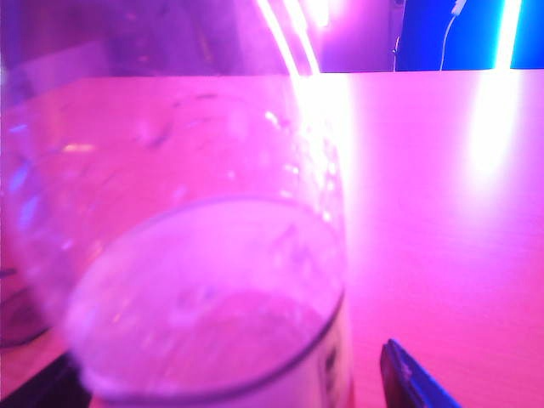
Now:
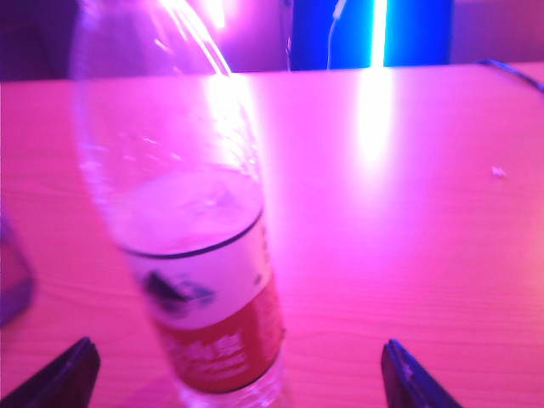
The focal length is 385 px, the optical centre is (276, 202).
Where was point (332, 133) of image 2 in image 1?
[444, 143]
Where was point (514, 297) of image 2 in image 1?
out of view
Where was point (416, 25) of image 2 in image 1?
out of view
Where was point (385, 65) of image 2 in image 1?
[512, 67]
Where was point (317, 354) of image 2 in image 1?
out of view
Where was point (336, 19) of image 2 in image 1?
[454, 17]
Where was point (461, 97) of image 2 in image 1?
out of view
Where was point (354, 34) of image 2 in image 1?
[475, 32]
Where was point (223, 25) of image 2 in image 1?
[325, 24]
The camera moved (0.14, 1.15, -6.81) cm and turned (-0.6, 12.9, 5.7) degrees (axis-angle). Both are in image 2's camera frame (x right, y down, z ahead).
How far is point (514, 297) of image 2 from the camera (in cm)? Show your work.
Match in image 1: out of view, so can't triangulate
Estimated depth ~ 27.5 cm
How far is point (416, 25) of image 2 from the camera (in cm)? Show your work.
Match in image 1: out of view, so can't triangulate
Estimated depth ~ 110.2 cm
